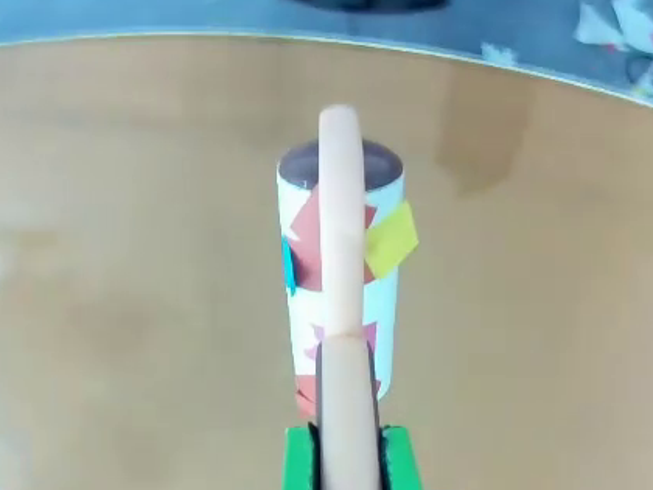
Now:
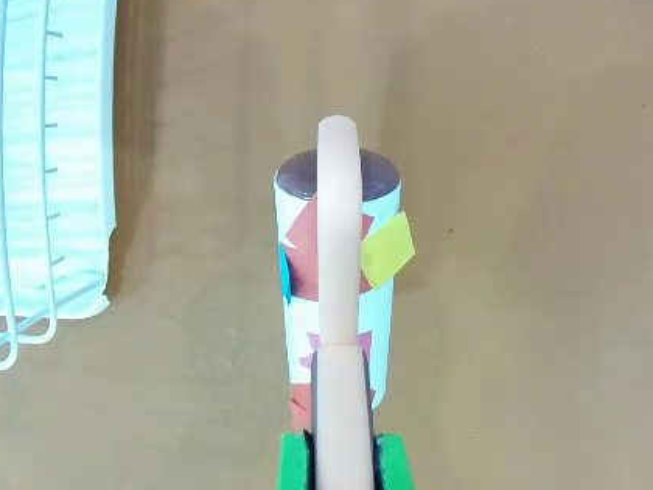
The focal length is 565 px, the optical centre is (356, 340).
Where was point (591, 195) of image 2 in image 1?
out of view
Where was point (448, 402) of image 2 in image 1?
out of view
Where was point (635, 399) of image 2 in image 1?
out of view
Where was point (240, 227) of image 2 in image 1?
[550, 473]
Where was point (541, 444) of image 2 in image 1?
out of view
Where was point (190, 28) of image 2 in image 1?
[558, 334]
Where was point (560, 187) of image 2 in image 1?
out of view
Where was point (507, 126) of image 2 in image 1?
out of view
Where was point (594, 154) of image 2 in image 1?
out of view
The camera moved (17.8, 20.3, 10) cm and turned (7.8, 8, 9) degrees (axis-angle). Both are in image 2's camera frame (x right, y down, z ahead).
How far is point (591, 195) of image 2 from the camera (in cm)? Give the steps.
Match in image 1: out of view, so can't triangulate
Depth ≈ 29.4 cm
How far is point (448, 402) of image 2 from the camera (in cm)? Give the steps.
Match in image 1: out of view, so can't triangulate
Depth ≈ 34.6 cm
